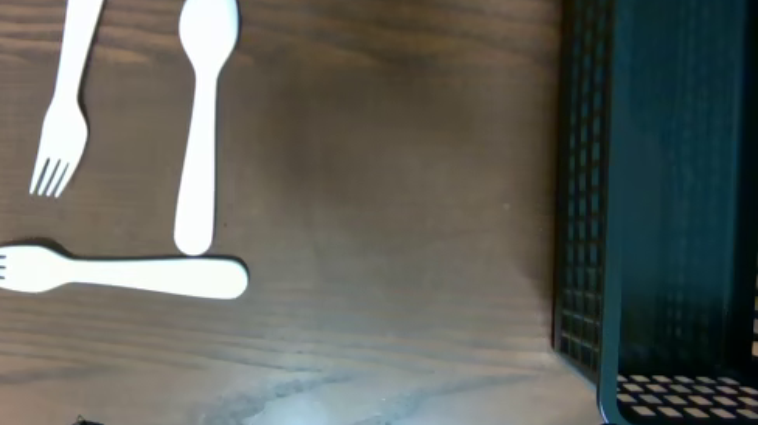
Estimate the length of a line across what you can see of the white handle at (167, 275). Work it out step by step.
Physical size: about 10.5 cm
Edges: (71, 270), (248, 280)
Size in the image = sqrt((248 - 71)^2 + (280 - 270)^2) = 177 px
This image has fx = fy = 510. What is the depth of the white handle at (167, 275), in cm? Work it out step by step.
Distance from the camera = focal length * physical size / size in the image = 510 * 10.5 / 177 = 30.3 cm
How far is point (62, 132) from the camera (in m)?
0.293
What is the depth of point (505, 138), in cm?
29.3
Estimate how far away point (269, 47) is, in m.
0.292
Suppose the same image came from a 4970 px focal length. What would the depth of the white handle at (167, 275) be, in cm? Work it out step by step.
Distance from the camera = focal length * physical size / size in the image = 4970 * 10.5 / 177 = 294.8 cm
